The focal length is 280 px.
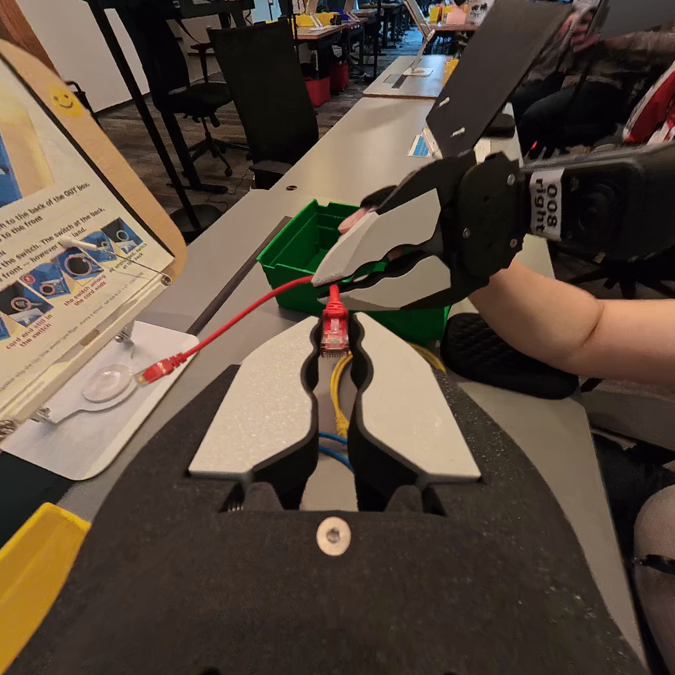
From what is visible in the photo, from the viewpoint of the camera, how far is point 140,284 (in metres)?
0.32

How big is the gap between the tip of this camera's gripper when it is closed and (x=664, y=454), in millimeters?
718

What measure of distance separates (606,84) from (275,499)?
2.28 meters

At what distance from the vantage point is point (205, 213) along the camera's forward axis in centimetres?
200.8

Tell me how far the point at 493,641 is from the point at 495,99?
825 millimetres

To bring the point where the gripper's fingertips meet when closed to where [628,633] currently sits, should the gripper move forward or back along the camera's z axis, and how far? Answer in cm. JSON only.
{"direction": "forward", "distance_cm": 10.3}

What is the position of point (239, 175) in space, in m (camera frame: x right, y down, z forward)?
(-0.887, -1.459, 2.558)

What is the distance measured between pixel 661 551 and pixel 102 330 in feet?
2.25

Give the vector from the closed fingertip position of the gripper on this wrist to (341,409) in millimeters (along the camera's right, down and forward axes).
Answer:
(7, 106, 239)

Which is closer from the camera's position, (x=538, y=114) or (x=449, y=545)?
(x=449, y=545)

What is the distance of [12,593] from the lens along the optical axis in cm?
21.3

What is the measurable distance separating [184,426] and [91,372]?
0.47m

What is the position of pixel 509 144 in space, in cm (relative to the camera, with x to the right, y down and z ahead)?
(64.9, -72.6, 106.6)

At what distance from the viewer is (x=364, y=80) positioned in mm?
4793

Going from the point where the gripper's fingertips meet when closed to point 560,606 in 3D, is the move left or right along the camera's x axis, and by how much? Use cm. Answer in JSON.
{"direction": "right", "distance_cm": 3.4}

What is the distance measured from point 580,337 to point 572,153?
2248mm

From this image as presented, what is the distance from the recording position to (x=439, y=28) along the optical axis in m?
2.72

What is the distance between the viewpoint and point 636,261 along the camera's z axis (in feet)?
3.56

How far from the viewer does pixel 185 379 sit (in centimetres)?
41.4

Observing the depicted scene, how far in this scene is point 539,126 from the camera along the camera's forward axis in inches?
59.62

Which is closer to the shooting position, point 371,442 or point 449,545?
point 449,545

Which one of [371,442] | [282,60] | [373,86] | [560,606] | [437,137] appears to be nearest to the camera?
[560,606]

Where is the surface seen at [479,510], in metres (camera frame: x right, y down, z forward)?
(0.029, 0.035, 0.057)

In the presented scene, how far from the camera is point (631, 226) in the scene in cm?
12.4

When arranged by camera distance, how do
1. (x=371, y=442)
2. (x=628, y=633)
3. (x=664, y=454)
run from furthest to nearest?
(x=664, y=454) → (x=628, y=633) → (x=371, y=442)

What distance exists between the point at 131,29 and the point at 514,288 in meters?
2.77
